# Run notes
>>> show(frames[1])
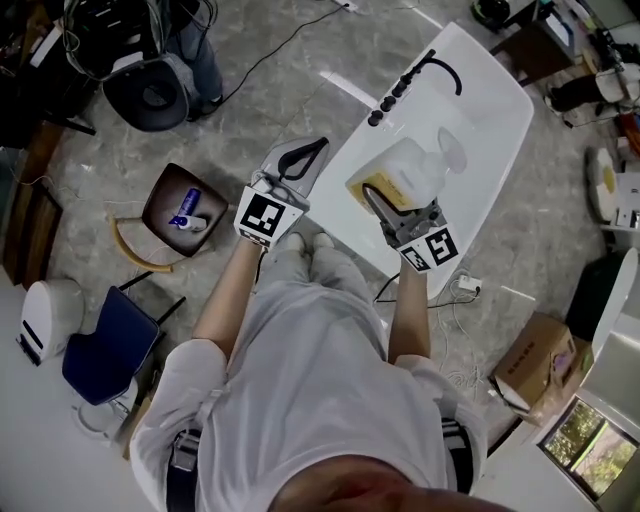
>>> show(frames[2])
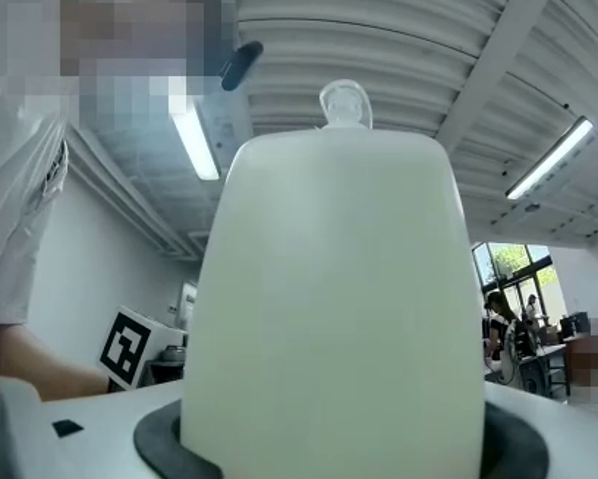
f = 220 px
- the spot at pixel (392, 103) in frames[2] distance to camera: 4.9 ft
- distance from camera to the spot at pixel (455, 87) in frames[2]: 4.1 ft
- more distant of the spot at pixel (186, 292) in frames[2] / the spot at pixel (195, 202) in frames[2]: The spot at pixel (186, 292) in frames[2]
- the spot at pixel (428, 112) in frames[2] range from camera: 4.9 ft
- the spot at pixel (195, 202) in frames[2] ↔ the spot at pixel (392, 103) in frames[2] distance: 7.9 ft
